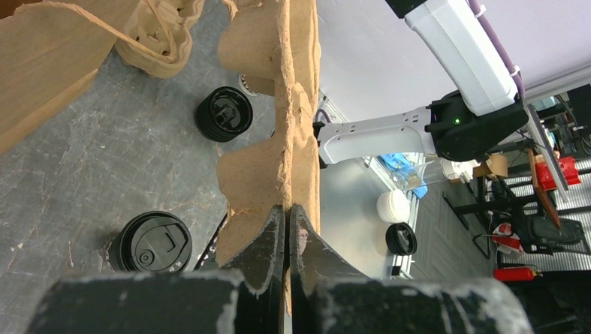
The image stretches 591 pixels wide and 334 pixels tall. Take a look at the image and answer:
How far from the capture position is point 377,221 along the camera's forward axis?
3.028 ft

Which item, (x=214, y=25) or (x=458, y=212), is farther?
(x=458, y=212)

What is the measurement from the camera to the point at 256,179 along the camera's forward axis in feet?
0.53

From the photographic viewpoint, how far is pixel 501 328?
30 millimetres

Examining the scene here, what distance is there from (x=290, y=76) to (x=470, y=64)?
320 mm

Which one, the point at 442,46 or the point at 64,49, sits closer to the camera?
the point at 64,49

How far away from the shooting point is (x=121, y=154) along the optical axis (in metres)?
0.49

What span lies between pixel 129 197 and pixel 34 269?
142 mm

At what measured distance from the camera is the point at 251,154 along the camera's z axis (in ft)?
0.54

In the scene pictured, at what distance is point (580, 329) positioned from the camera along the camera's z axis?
299.2 cm

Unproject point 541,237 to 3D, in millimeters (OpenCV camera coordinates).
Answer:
(2370, 680, 3121)

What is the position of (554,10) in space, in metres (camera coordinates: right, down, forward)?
(0.512, -0.309, 0.641)

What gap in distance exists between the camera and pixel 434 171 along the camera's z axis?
107.7 centimetres

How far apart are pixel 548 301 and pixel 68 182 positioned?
4173 mm

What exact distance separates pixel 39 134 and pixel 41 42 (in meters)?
0.26

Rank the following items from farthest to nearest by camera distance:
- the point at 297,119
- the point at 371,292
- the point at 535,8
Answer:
the point at 535,8 → the point at 297,119 → the point at 371,292

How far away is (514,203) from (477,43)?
3.49 m

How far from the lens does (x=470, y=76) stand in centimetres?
39.6

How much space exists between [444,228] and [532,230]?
3.163ft

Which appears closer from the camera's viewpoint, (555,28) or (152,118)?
(152,118)

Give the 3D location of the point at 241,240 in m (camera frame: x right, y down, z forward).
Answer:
(-0.028, 0.038, 0.166)

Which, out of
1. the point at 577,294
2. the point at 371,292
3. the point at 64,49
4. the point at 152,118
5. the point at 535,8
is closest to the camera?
the point at 371,292

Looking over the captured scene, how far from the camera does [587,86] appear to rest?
74.8 centimetres
